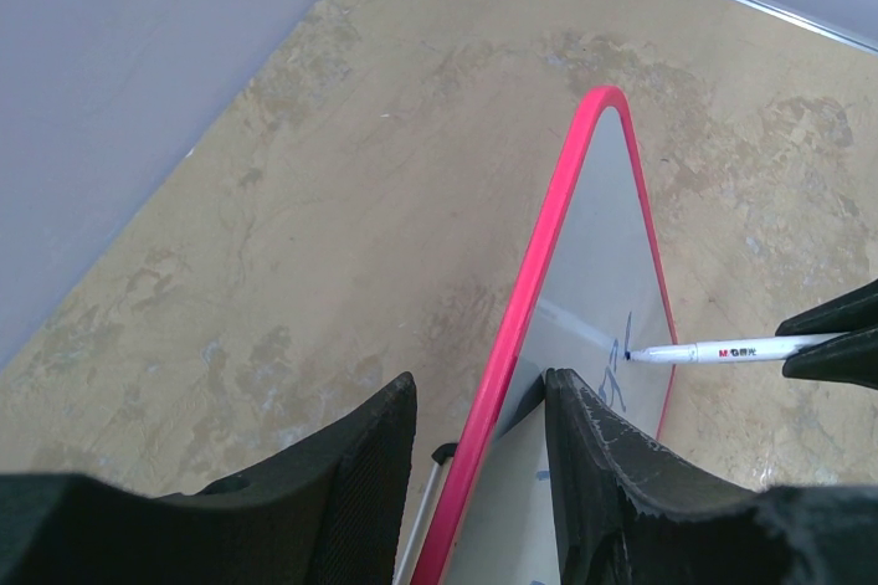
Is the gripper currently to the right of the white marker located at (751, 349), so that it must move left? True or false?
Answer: False.
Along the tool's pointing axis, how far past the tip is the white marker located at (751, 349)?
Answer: About 2.0 in.
